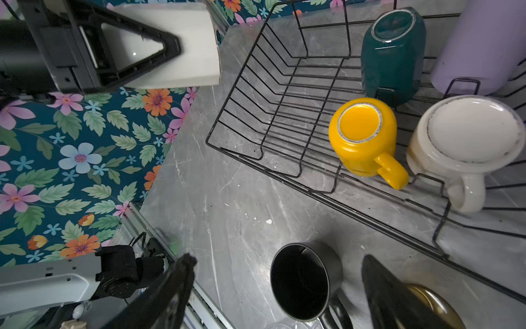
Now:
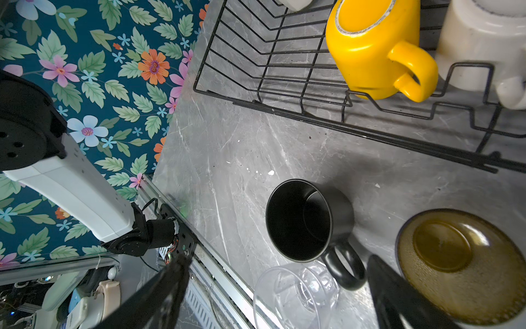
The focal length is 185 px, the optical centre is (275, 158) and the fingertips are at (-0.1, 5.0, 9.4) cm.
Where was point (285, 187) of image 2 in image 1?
[288, 248]
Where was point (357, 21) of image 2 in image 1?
[353, 133]
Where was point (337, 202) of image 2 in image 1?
[330, 259]
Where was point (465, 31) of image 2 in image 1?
[425, 156]
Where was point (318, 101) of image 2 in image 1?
[314, 166]
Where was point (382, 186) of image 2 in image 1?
[366, 248]
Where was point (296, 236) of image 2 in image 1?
[294, 290]
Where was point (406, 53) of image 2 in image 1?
[386, 161]
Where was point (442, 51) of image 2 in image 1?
[411, 155]
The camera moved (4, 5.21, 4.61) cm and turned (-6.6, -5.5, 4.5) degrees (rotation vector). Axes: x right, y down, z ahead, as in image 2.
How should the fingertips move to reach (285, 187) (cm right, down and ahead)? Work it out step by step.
In image 1: (288, 248)
Lens distortion: small, but non-square pixels can throw off triangulation
Depth ≈ 22.3 cm
Right of the camera ≈ 1.2 cm
Down from the camera ≈ 3.3 cm
Offset = (right, down, depth) - fingertips = (1.2, 3.3, 22.3) - (-0.1, 5.0, 9.4) = (1.3, -1.7, 12.9) cm
Between the fingers? no
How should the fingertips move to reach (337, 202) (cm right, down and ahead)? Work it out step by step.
In image 1: (330, 259)
Lens distortion: small, but non-square pixels can throw off triangulation
Depth ≈ 21.0 cm
Right of the camera ≈ 7.1 cm
Down from the camera ≈ 4.7 cm
Offset = (right, down, depth) - fingertips = (7.1, 4.7, 21.0) - (-0.1, 5.0, 9.4) = (7.2, -0.3, 11.6) cm
Between the fingers? no
